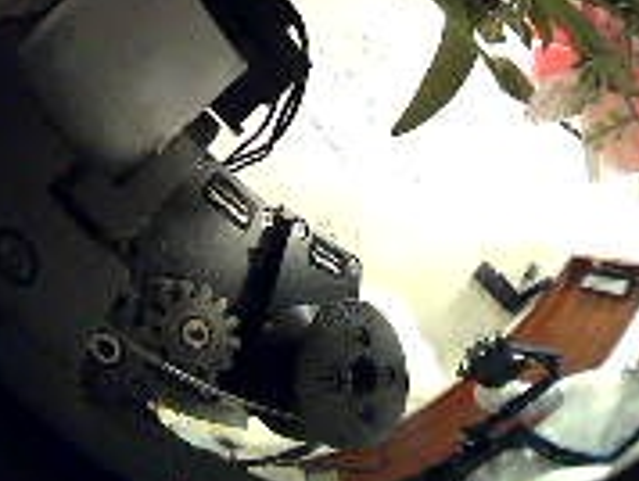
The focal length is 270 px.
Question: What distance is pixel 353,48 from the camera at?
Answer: 1.07 m

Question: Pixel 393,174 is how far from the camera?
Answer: 1.26 m

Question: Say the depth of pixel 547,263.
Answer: 1.52 m

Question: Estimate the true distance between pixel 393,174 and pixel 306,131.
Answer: 0.44 m

